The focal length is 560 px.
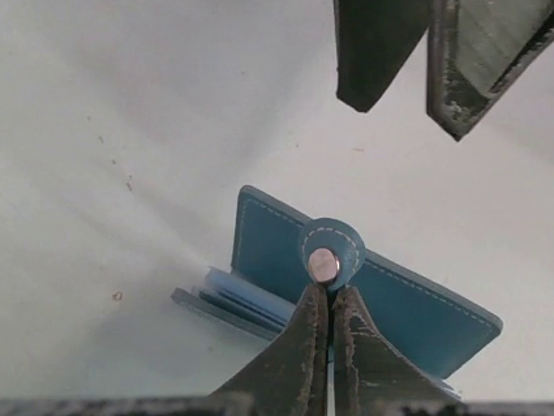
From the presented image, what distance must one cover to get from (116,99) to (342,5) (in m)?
0.148

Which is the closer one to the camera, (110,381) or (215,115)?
(110,381)

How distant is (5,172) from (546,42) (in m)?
0.240

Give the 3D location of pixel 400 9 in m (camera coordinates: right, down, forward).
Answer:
(0.047, -0.075, 0.211)

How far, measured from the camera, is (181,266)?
0.261 m

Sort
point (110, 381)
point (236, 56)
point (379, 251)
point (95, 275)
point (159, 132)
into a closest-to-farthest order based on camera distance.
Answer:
point (110, 381)
point (95, 275)
point (379, 251)
point (159, 132)
point (236, 56)

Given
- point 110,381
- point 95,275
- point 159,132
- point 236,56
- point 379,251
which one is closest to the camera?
point 110,381

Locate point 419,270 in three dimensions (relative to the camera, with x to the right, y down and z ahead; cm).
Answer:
(7.1, 3.1, 27.2)

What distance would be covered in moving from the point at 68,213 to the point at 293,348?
0.648ft

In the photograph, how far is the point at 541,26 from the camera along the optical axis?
0.139 meters

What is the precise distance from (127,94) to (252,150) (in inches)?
2.88

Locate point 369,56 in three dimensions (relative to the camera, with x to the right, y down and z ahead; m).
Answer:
(0.036, -0.057, 0.213)

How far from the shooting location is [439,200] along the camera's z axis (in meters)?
0.296

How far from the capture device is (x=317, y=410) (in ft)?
0.232

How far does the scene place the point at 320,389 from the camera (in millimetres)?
83

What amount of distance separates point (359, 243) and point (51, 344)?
155 mm

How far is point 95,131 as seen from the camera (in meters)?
0.295

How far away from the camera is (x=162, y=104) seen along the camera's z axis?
0.308 m

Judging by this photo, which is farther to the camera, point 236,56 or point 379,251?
point 236,56

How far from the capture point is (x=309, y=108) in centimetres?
31.9

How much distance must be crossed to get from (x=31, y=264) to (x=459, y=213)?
8.21 inches

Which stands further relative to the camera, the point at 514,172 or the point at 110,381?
the point at 514,172

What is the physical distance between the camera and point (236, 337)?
246 millimetres
